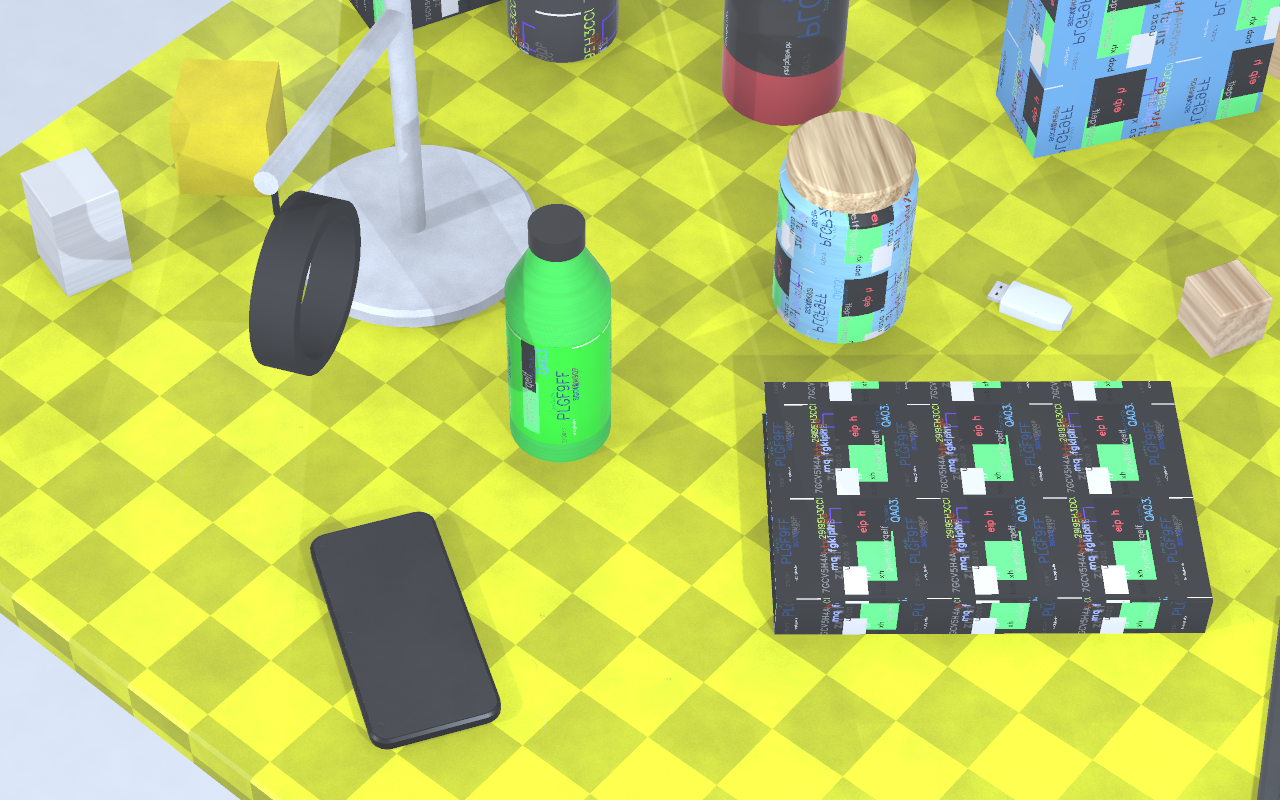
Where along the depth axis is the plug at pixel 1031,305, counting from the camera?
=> 1.6 meters
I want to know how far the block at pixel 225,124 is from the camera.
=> 1.6 meters
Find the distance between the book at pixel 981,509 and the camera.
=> 1.4 meters
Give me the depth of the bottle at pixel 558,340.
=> 1.4 meters
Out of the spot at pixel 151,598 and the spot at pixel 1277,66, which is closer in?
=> the spot at pixel 151,598
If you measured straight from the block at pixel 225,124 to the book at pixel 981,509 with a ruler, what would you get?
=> 0.5 meters
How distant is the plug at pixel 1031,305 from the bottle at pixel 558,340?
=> 0.3 meters
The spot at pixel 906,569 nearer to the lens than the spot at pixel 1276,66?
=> yes
